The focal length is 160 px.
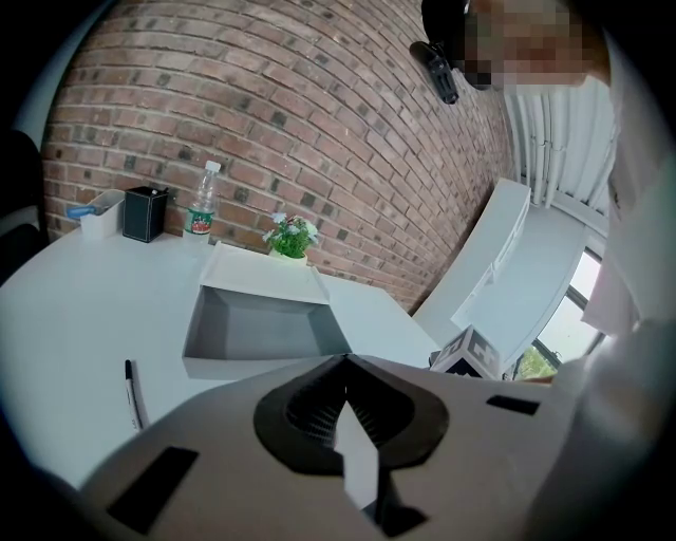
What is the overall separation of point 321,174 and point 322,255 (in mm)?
293

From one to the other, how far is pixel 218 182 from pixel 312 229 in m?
0.303

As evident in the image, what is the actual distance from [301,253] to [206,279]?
27.5cm

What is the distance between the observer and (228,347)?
7.77 inches

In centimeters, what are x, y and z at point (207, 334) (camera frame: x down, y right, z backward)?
(9.2, -19.9, -18.9)

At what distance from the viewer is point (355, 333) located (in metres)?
0.402

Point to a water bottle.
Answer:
[200,211]

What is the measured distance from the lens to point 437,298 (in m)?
1.096

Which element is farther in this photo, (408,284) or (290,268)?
(408,284)

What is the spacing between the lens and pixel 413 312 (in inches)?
53.20

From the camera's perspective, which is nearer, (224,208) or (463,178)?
(224,208)

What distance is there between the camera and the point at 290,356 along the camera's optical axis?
0.244 metres

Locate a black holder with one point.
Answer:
[145,213]

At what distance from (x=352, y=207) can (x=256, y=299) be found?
1.506ft

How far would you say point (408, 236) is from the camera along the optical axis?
0.783 m

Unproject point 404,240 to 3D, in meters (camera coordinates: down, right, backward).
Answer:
(-0.171, 0.326, -0.787)

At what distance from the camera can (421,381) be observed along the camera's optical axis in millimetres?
62

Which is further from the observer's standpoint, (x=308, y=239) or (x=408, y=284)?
(x=408, y=284)

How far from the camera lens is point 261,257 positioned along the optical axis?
0.340 meters
